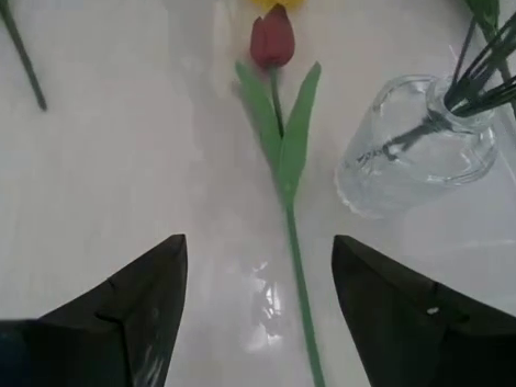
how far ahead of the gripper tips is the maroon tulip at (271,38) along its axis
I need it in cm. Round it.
20 centimeters
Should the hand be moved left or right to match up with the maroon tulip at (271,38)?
right
